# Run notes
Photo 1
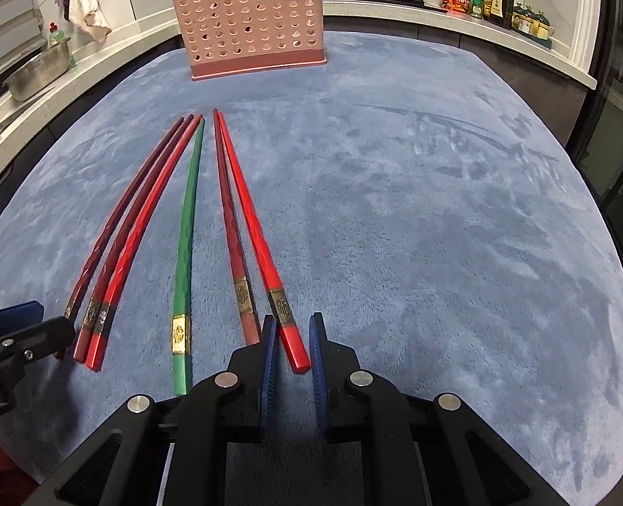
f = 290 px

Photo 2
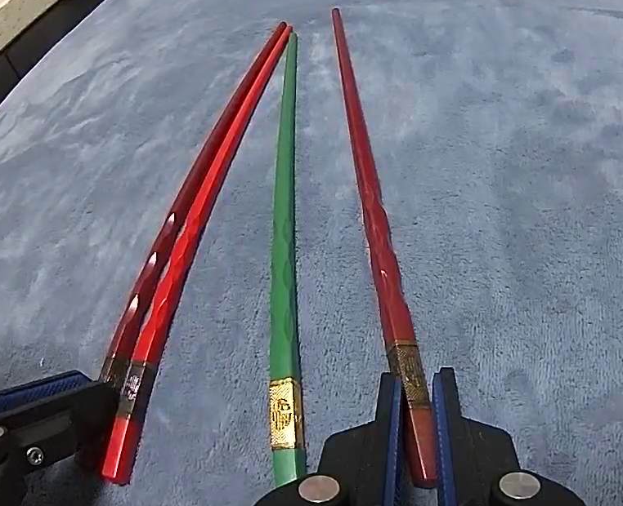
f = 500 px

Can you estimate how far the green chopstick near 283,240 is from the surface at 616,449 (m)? 0.119
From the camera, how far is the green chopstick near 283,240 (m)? 0.170
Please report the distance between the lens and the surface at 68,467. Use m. 0.146
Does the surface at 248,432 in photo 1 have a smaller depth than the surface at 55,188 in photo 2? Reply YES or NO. YES.
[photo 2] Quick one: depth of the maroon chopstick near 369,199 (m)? 0.170
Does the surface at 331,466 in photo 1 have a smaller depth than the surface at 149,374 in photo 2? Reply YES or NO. YES.
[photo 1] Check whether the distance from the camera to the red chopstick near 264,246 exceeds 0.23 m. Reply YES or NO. NO.
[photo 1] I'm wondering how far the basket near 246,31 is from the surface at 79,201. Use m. 0.272
